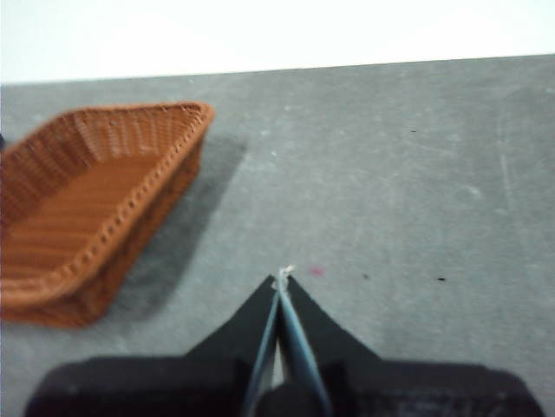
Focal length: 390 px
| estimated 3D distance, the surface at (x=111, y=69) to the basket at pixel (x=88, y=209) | 19.3 inches |
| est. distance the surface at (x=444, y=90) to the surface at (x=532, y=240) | 12.5 inches |
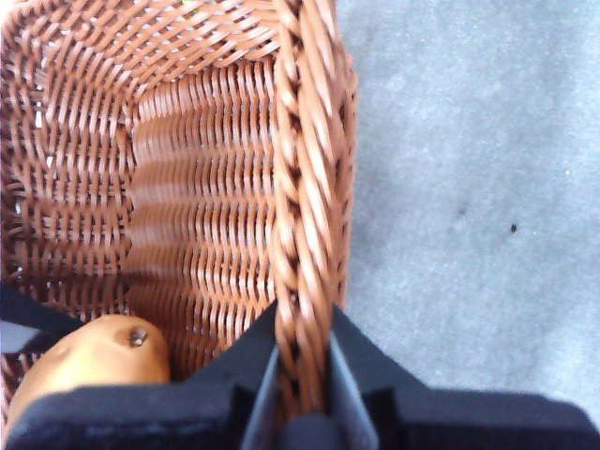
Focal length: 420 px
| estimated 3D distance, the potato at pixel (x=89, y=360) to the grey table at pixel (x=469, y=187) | 7.1 inches |
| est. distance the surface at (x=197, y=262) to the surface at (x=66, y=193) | 3.3 inches |
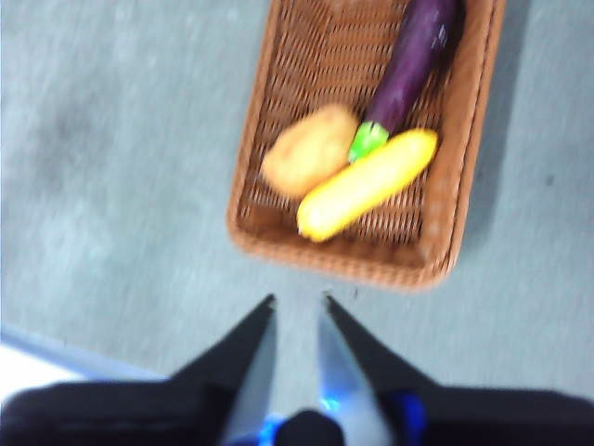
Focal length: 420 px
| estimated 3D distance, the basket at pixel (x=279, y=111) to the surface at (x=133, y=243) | 8.8 inches |
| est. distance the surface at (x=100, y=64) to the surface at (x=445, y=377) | 20.3 inches |
